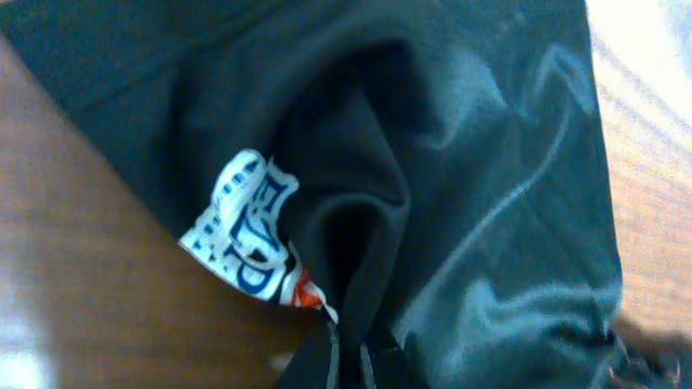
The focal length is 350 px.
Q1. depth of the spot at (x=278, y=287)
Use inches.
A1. 4in

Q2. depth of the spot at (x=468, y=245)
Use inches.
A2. 5in

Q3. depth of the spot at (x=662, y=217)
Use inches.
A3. 7in

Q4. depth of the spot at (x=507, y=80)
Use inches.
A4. 5in

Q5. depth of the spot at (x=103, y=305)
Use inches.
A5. 3in

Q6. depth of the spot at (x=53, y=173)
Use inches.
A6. 3in

